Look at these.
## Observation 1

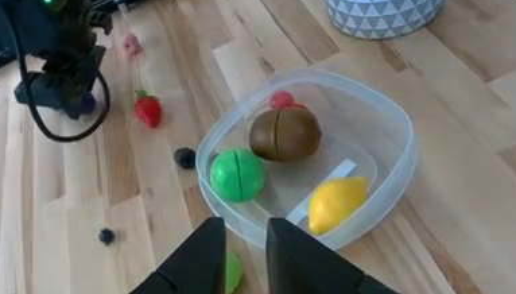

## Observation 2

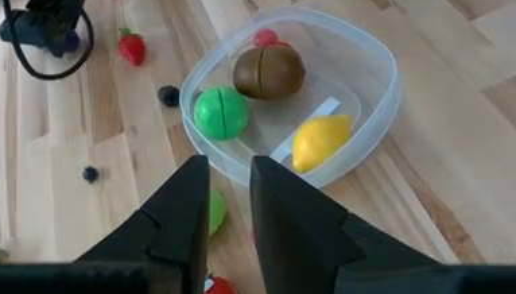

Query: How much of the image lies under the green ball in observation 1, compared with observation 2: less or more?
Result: Less
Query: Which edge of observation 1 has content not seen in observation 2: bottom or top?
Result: Top
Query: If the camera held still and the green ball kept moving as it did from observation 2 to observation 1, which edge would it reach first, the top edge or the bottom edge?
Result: The bottom edge
